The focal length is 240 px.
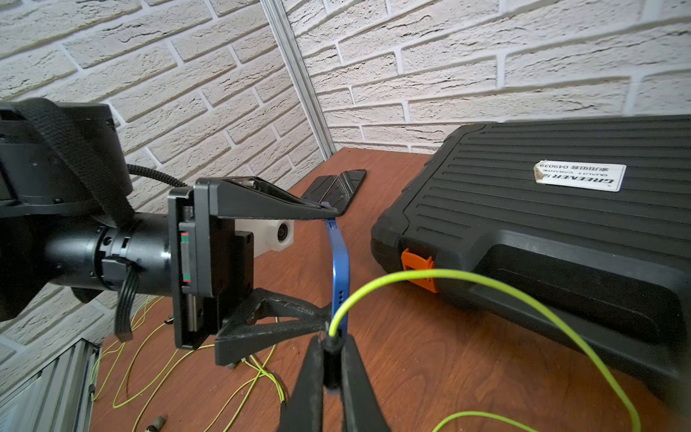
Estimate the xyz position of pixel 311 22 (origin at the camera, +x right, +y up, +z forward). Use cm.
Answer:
(-5.2, 41.4, 56.8)

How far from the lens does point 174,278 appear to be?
15.7 cm

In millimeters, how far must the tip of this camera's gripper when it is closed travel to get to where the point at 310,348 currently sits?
14

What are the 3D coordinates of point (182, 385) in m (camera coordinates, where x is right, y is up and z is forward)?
(-0.204, -0.219, 0.328)

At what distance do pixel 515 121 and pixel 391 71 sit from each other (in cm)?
24.5

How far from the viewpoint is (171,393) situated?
1.068 feet

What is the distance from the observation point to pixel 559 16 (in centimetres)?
29.1

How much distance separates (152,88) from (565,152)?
691 mm

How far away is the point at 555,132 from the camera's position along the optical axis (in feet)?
0.98

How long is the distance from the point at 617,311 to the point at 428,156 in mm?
391

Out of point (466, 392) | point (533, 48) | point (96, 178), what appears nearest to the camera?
point (96, 178)

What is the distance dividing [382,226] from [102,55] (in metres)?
0.58

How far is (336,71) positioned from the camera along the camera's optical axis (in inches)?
23.71

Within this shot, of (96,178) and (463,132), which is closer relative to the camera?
(96,178)

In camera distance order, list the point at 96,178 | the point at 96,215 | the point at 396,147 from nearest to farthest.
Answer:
the point at 96,178, the point at 96,215, the point at 396,147

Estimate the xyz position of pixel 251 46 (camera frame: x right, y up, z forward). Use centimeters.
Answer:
(-20.1, 38.0, 59.7)

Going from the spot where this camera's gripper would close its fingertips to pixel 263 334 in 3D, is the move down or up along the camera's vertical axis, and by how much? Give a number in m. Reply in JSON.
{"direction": "down", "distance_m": 0.028}

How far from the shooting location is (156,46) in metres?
0.49

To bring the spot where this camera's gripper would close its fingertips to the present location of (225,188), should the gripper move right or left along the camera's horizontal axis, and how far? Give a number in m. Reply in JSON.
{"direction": "left", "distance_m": 0.066}

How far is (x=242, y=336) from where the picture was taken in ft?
0.54

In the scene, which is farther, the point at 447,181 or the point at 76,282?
the point at 447,181

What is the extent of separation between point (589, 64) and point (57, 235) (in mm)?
538

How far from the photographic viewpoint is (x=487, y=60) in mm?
367

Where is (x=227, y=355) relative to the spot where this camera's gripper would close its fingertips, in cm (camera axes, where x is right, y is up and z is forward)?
(-7.3, -4.1, 7.0)

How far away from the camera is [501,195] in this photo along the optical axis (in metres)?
0.26

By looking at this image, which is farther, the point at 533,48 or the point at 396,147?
the point at 396,147

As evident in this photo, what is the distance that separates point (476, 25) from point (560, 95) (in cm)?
14.8
